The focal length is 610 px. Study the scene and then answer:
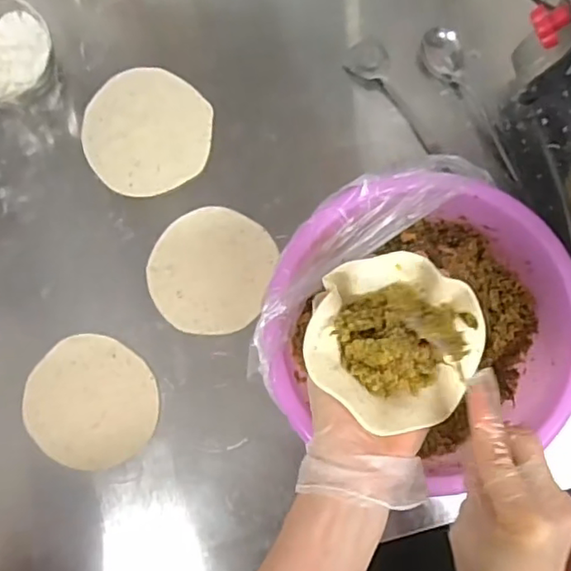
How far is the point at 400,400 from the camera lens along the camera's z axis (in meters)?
0.38

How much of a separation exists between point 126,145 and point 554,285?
0.45 meters

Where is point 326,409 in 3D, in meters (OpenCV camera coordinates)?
(0.027, 0.080, 0.379)

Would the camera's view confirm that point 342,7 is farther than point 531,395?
Yes

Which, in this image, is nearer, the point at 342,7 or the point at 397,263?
the point at 397,263

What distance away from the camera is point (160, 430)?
60.2 cm

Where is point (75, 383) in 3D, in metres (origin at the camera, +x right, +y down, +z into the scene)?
(-0.208, 0.100, 0.609)

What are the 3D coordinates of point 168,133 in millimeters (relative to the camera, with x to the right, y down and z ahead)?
(-121, -157, 666)

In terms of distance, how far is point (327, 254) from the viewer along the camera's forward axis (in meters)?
0.52

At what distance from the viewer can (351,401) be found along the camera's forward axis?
0.38 metres

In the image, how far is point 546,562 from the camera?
12.34 inches

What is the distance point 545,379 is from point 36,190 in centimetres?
54.8

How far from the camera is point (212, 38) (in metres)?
0.93

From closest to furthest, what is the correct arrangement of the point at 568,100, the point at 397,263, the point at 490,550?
the point at 490,550
the point at 397,263
the point at 568,100

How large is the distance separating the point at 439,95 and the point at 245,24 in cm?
39.6

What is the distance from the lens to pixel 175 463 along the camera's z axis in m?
0.59

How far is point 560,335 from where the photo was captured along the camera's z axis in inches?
20.45

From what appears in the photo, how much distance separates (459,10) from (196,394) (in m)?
0.67

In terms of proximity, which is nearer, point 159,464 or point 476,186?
point 476,186

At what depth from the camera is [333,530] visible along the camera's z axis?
35.4 cm

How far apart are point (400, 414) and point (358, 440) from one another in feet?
0.12

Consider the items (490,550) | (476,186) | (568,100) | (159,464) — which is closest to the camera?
(490,550)

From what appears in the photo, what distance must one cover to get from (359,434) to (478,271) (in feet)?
0.88
